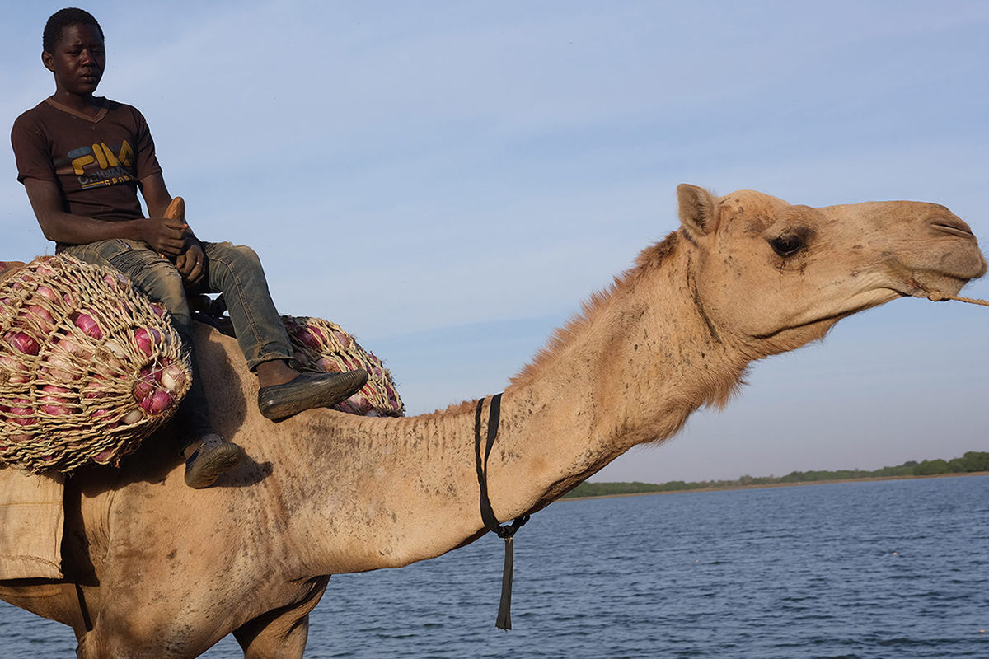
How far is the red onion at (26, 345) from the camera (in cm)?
395.7
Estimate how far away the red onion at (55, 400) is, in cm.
390.3
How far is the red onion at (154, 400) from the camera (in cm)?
398.2
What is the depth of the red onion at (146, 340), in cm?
401.2
